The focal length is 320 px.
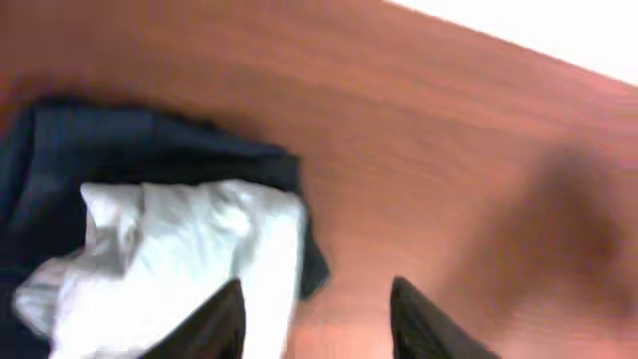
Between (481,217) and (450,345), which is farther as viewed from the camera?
(481,217)

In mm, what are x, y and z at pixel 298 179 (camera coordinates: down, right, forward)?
(0, -21, 305)

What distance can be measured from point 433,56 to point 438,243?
0.25 metres

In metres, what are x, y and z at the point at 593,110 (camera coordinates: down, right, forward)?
(-0.111, 0.434, 0.510)

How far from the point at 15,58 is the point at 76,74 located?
0.05m

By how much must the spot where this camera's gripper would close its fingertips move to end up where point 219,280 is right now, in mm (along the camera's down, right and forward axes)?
(41, -74, 146)

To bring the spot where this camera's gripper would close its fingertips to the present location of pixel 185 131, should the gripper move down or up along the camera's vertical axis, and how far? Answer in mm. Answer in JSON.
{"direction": "up", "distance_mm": 79}

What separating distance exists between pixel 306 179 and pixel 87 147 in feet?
0.69

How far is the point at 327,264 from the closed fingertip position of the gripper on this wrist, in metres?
0.26

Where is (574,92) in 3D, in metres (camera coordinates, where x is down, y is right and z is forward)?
(-0.138, 0.400, 0.504)

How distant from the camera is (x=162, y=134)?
0.30 metres

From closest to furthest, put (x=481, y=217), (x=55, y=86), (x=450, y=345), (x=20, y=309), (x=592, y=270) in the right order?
(x=450, y=345) < (x=20, y=309) < (x=55, y=86) < (x=481, y=217) < (x=592, y=270)

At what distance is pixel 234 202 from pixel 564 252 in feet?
1.52

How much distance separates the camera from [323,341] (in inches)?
13.72

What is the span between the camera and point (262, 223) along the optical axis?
0.26 metres

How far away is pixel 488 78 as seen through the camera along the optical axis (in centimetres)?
46.3

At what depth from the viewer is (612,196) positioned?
19.41 inches

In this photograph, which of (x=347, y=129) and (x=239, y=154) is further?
(x=347, y=129)

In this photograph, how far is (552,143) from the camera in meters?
0.48

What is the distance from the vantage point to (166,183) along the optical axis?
277 mm

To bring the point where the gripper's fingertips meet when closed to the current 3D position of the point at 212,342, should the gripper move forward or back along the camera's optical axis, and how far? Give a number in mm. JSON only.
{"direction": "back", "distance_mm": 27}

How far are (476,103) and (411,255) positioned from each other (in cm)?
23.4

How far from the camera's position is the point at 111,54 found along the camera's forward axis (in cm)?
33.7

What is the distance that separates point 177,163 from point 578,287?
0.54 metres

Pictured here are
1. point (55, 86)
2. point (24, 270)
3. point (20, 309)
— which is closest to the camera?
point (20, 309)

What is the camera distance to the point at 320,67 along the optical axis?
0.40 m
